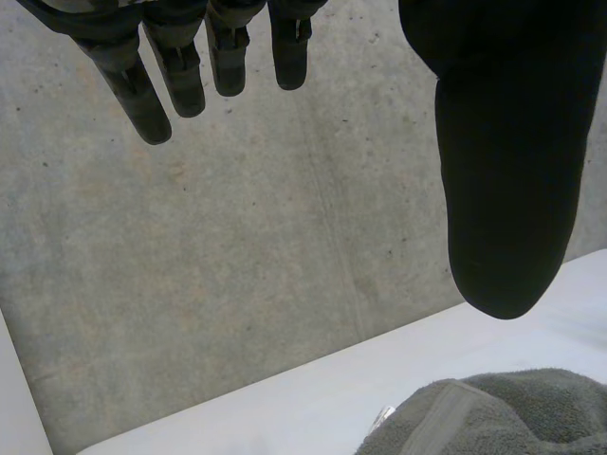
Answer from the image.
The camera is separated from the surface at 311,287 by 71.3 centimeters.
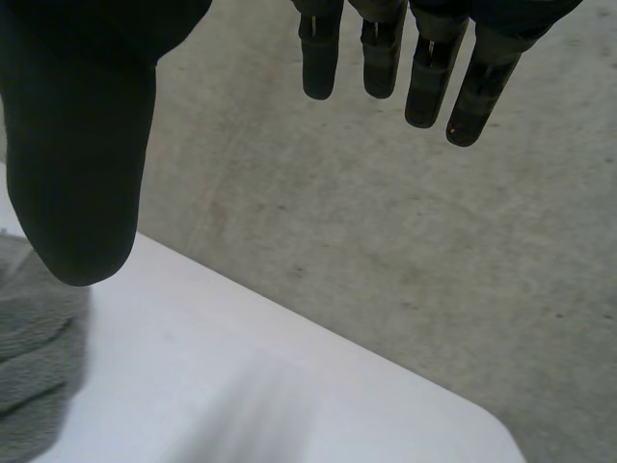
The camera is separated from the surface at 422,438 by 53.3 centimeters.
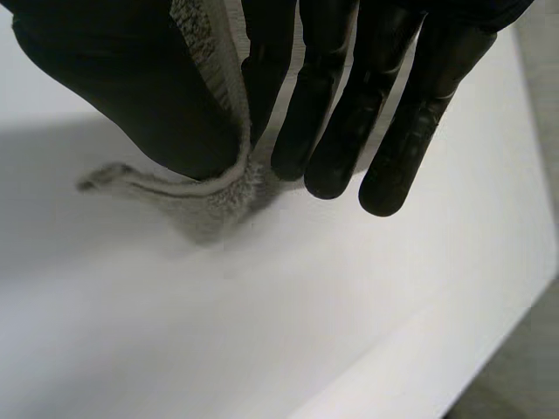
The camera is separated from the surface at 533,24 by 58.3 centimeters.
